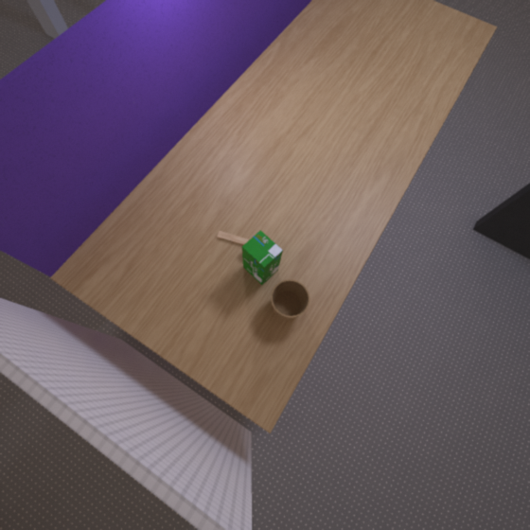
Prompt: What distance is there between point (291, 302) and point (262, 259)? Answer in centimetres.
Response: 19 cm.

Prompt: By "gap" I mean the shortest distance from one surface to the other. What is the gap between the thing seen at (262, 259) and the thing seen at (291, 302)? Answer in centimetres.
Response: 4 cm.

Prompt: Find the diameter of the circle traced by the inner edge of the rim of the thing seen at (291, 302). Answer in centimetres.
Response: 10 cm.

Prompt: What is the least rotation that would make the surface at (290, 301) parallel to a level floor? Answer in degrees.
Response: 0 deg.

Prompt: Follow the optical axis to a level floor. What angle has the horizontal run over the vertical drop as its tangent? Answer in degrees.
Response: 21 deg.

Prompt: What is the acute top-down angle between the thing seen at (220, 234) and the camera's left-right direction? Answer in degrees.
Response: 17 deg.

